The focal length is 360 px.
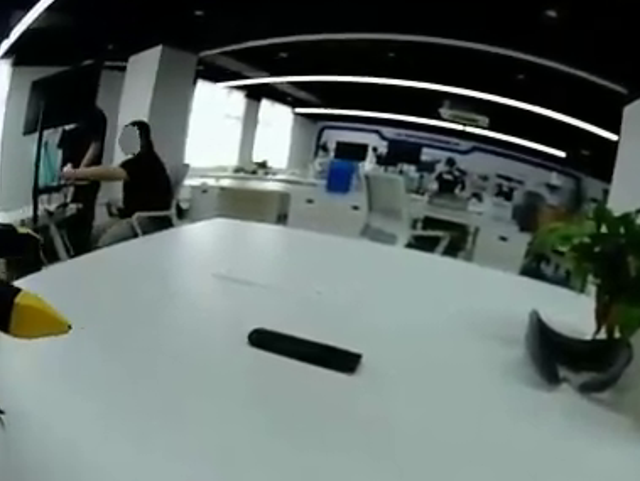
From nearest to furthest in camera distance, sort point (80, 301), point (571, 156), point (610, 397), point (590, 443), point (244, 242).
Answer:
point (590, 443)
point (610, 397)
point (80, 301)
point (244, 242)
point (571, 156)

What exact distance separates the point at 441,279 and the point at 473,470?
63.1 centimetres

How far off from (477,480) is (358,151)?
202.19 inches

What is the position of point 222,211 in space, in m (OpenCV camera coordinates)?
(-0.922, -0.299, 3.292)

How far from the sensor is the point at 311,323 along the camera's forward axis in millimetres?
528

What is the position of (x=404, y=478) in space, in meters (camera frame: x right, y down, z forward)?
(0.065, 0.195, 0.240)

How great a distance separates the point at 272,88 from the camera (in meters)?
5.31

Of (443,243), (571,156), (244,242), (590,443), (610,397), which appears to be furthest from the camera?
(571,156)

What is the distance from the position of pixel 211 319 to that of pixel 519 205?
314.6 centimetres

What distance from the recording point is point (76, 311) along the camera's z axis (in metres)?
0.51

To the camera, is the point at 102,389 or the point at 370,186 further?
the point at 370,186

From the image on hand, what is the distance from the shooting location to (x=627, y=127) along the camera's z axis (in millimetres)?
2298

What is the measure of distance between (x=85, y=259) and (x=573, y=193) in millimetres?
5280

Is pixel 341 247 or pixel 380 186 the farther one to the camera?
pixel 380 186

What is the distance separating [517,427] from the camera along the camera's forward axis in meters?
0.30

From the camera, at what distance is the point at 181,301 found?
573 millimetres

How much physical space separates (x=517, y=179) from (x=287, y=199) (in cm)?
334.2

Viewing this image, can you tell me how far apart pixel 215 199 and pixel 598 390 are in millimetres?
3230

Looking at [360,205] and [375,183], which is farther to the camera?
[360,205]

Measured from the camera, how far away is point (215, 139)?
15.739 ft

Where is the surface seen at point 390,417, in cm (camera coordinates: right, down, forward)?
(6.9, 17.7, 32.1)

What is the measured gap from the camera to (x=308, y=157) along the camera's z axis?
5.62 metres

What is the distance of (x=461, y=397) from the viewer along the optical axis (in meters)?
0.36
